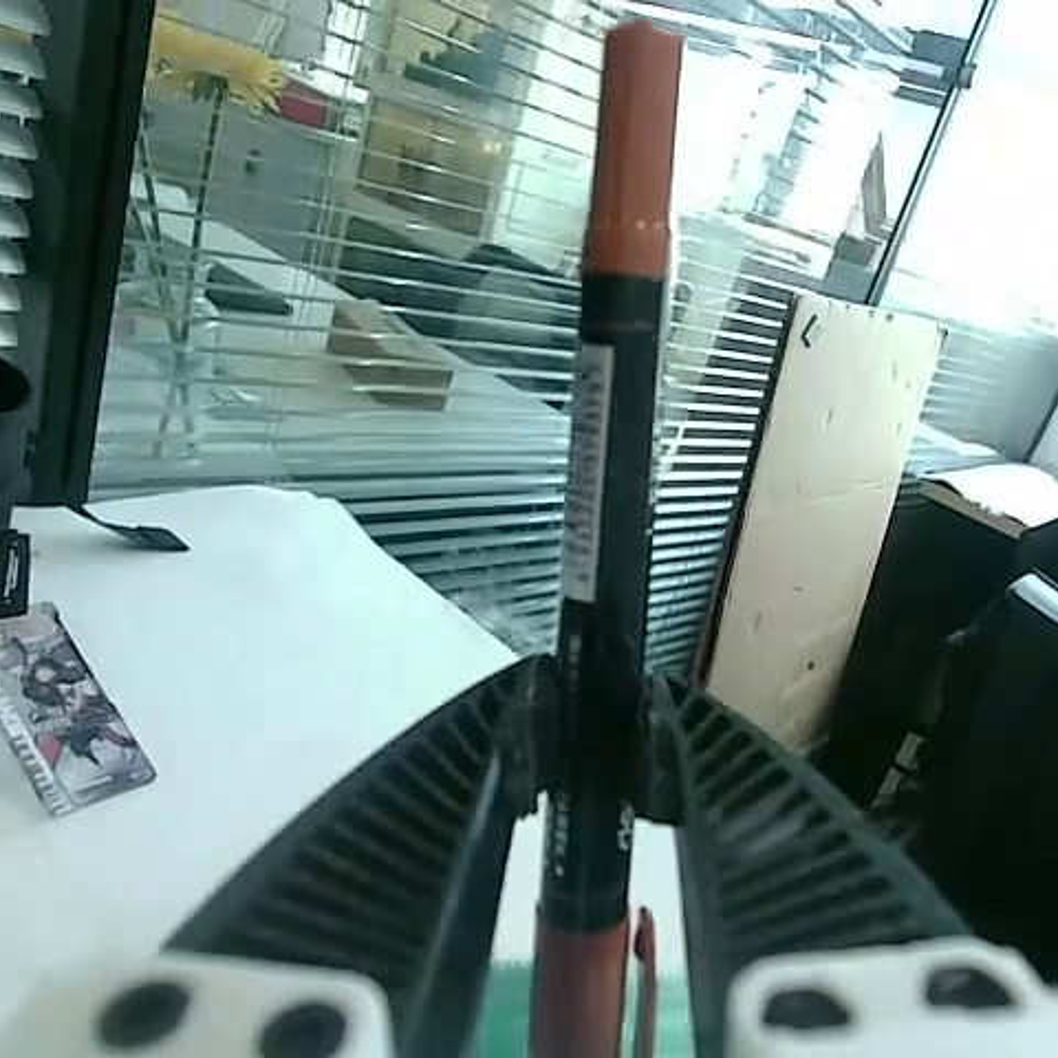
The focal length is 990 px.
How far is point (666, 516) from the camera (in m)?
1.217
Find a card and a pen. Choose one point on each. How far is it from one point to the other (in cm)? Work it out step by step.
Card: pixel (47, 695), depth ≈ 43.0 cm
Pen: pixel (607, 441), depth ≈ 12.4 cm
Difference across the image ≈ 26.5 cm
Depth difference = 43.0 - 12.4 = 30.6 cm
Straight-line distance = √(difference across the image² + depth difference²) = √(26.5² + 30.6²) = 40.5 cm
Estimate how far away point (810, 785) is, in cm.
10.7
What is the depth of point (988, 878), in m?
0.577
